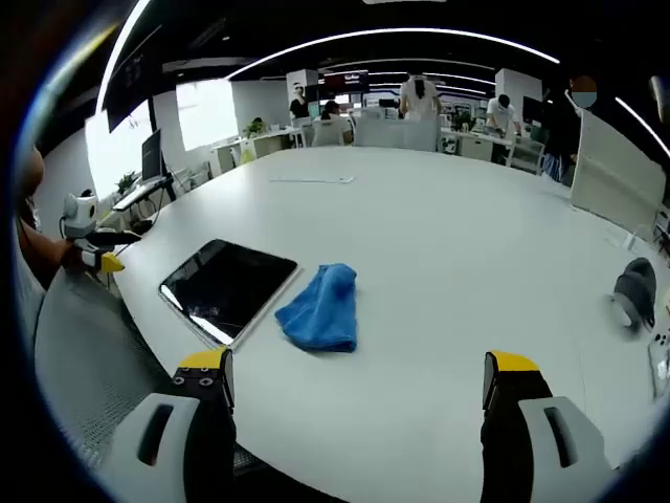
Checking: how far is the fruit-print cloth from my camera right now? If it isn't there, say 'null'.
null
